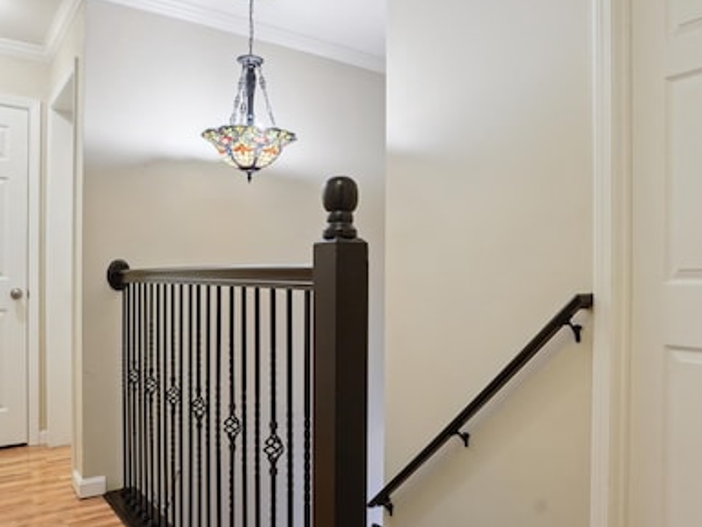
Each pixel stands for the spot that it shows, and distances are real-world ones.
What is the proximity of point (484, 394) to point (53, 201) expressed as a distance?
9.55 feet

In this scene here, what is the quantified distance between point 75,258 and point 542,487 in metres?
2.35

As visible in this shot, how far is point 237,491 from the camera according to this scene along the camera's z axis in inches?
126

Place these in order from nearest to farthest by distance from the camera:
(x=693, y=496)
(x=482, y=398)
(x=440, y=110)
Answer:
(x=693, y=496) < (x=482, y=398) < (x=440, y=110)

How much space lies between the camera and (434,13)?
2.45 meters

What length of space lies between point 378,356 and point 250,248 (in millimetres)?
1190

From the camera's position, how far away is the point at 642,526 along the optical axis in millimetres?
1703

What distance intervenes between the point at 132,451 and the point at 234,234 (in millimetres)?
1246

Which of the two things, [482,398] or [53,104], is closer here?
[482,398]

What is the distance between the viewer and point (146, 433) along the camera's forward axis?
8.06ft

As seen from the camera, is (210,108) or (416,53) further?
(210,108)

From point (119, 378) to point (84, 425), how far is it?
265mm

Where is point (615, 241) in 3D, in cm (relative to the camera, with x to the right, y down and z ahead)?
(81, -7, 175)

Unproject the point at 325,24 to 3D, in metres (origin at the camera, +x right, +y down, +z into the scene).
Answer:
(-0.15, -1.37, 3.29)

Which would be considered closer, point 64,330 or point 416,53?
point 416,53

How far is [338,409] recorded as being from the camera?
1122 millimetres

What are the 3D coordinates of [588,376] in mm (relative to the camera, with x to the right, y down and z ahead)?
(749, 359, 1782)

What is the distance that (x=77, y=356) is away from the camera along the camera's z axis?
9.01ft

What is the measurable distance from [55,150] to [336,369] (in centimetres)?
316

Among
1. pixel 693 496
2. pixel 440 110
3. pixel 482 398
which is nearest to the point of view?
pixel 693 496

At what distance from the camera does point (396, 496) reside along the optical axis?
2.51 m

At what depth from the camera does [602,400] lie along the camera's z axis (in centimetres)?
173

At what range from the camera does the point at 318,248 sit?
3.83ft
